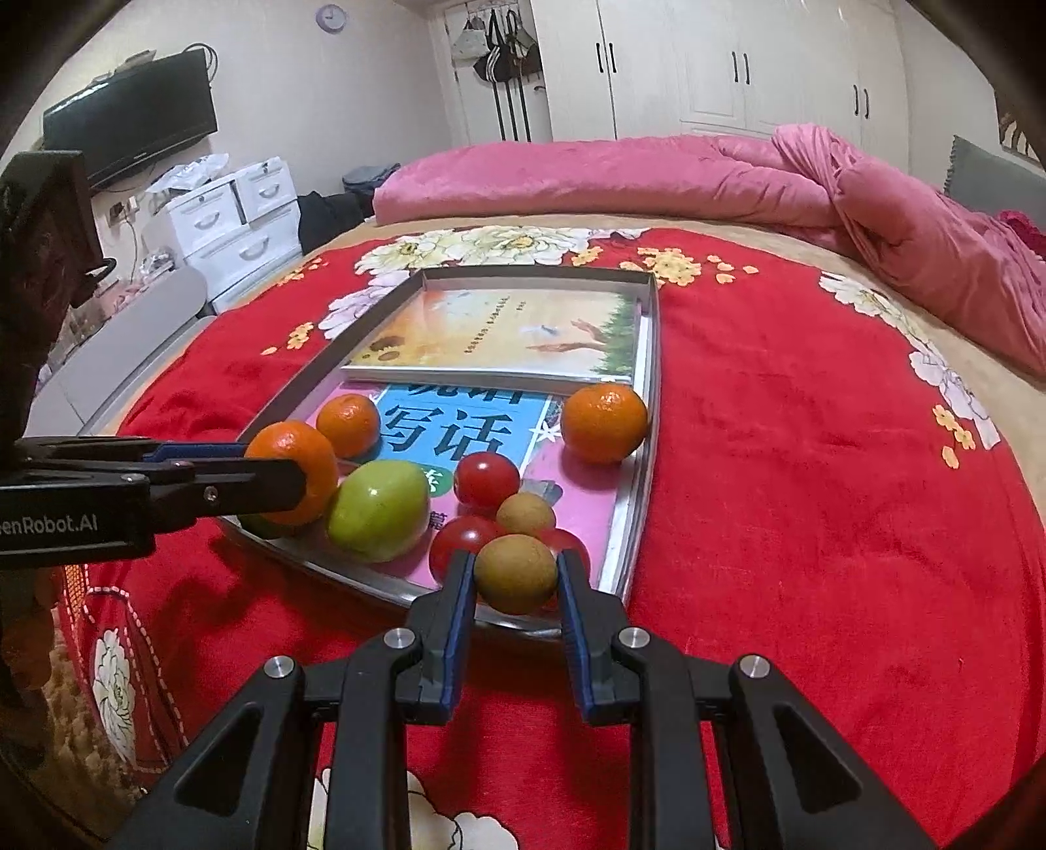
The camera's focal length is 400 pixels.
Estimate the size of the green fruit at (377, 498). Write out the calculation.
True span ≈ 4.4 cm
Edge pixels: (377, 459), (377, 563)
Span in the image = 563 - 459 = 104 px
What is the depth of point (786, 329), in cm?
25.2
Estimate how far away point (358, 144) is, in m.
1.759
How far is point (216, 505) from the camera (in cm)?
9.6
